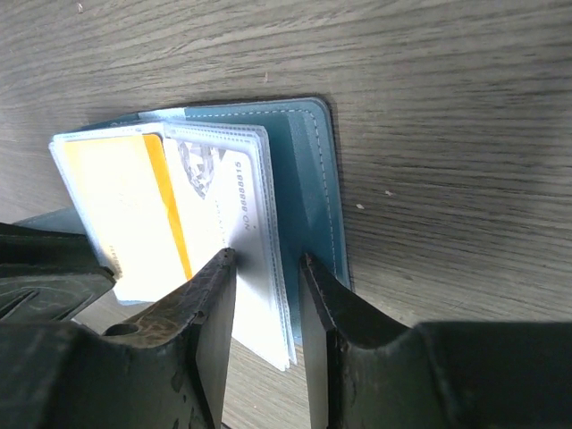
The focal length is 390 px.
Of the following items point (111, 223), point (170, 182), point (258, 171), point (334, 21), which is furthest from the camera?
point (111, 223)

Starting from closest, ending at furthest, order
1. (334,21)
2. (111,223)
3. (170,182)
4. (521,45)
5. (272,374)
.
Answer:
(521,45) → (334,21) → (170,182) → (111,223) → (272,374)

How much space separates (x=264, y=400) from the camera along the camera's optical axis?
0.245 metres

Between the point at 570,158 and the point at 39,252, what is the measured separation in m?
0.231

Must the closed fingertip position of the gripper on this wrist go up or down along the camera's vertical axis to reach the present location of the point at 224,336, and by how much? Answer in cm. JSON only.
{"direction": "down", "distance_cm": 1.8}

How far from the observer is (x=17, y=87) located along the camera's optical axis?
243 mm

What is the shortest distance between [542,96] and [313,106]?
5.7 cm

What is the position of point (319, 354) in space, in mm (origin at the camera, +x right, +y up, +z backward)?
(7, -30, -83)

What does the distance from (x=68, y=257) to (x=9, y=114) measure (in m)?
0.143

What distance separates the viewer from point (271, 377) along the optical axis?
8.80 inches

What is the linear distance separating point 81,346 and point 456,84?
0.093 m

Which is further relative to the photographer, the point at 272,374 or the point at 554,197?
the point at 272,374

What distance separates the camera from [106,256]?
0.204m

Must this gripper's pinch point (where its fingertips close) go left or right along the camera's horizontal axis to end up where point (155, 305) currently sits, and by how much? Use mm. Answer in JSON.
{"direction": "left", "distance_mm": 24}

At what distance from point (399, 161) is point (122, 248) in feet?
0.493

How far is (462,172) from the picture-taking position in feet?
0.334

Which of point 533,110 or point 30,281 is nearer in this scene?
point 533,110

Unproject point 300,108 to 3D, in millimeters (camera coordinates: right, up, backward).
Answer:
(4, 32, -119)

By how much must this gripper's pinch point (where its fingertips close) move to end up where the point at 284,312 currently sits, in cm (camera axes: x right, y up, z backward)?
(0.7, -2.1, -0.4)

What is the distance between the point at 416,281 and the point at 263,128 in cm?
7.0

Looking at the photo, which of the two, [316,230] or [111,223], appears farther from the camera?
[111,223]

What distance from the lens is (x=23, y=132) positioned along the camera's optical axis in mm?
273

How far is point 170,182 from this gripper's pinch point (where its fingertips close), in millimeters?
56

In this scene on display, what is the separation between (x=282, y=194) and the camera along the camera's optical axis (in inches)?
5.34

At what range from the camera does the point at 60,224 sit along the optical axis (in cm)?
21.9

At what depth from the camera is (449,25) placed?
8.8cm

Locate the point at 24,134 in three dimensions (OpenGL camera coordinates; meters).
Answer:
(-0.192, 0.059, -0.276)
